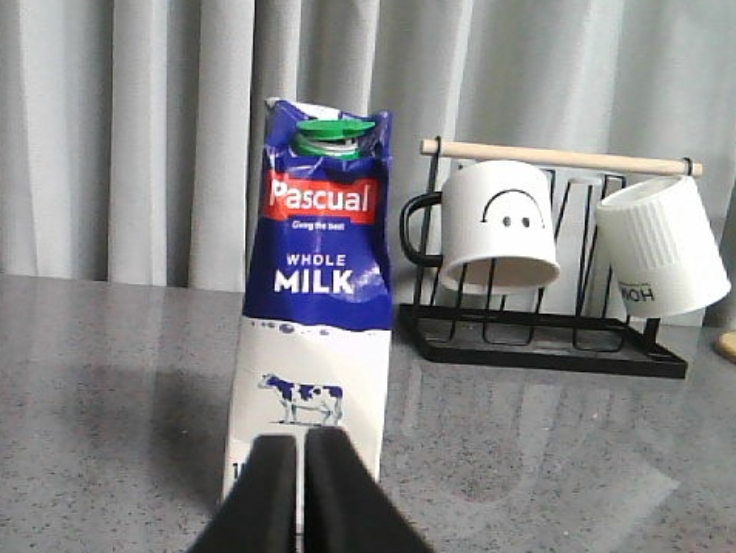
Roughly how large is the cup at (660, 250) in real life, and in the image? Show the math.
Actual size ≈ 11.3 cm
Edges: (638, 184), (682, 313)
Size in the image = √((682 − 638)² + (313 − 184)²) = 136 px
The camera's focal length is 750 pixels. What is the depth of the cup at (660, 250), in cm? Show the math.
Distance = focal length × actual size ÷ size in the image = 750 × 11.3 ÷ 136 = 62.3 cm
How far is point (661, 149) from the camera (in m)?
0.792
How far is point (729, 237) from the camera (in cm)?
82.4
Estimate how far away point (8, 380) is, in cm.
51.3
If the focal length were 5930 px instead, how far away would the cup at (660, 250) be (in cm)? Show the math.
Distance = focal length × actual size ÷ size in the image = 5930 × 11.3 ÷ 136 = 492.7 cm
